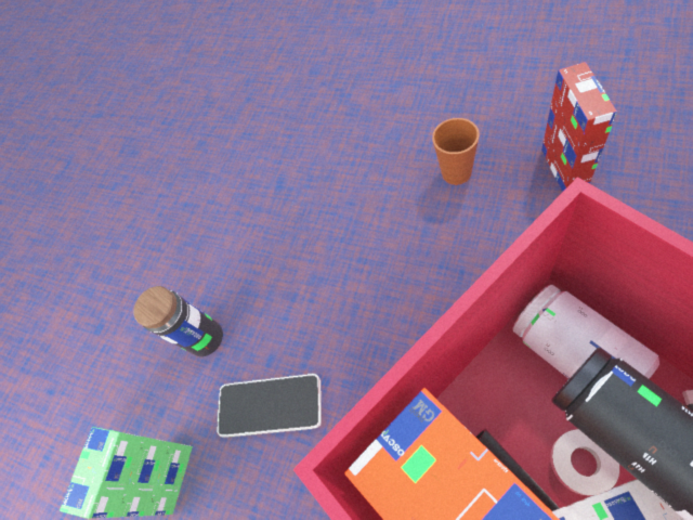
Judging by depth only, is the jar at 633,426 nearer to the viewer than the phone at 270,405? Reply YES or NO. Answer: YES
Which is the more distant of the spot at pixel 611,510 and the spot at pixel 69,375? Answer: the spot at pixel 69,375
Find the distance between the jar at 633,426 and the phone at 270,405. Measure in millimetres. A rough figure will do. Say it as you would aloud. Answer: four hundred fifty-two millimetres
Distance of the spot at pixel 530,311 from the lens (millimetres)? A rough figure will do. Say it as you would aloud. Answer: five hundred eighty millimetres
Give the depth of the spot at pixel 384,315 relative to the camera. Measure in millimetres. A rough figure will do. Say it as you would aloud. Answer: seven hundred four millimetres
